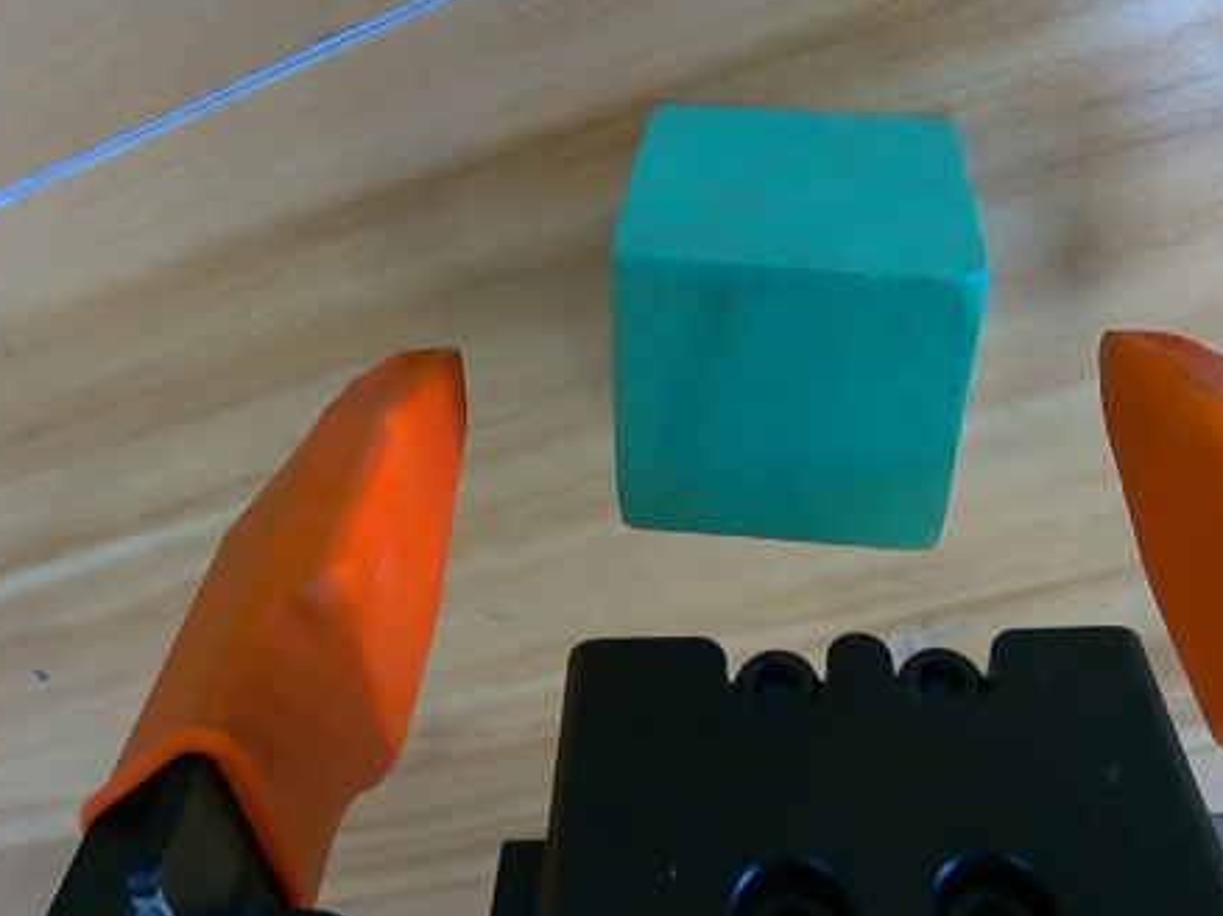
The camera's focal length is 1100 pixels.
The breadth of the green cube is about 3.9 centimetres.
